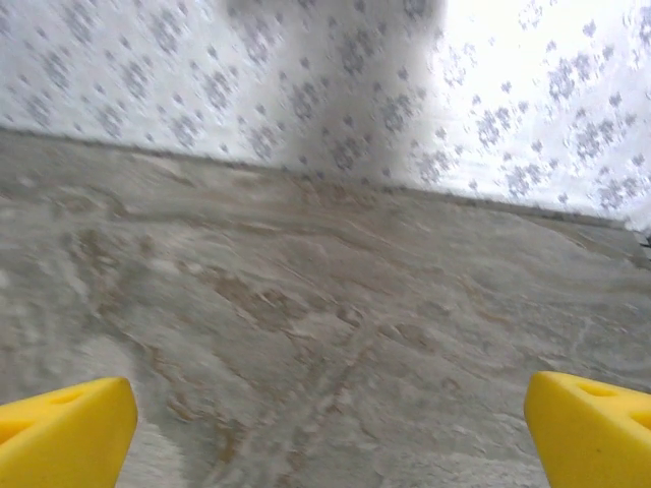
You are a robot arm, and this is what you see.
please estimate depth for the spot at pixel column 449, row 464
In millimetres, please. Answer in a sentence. The estimated depth of the spot at pixel column 449, row 464 from the camera is 278 millimetres.
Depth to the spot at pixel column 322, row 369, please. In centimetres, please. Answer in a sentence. The distance from the camera to the spot at pixel column 322, row 369 is 32.9 centimetres.
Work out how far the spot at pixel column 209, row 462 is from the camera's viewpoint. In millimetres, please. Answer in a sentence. The camera is separated from the spot at pixel column 209, row 462 by 271 millimetres.
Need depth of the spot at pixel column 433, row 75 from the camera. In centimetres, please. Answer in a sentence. From the lens, the spot at pixel column 433, row 75 is about 45.2 centimetres away.
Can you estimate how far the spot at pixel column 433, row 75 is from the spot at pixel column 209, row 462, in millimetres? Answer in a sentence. The segment joining the spot at pixel column 209, row 462 and the spot at pixel column 433, row 75 has a length of 438 millimetres.
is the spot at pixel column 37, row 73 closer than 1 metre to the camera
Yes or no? Yes
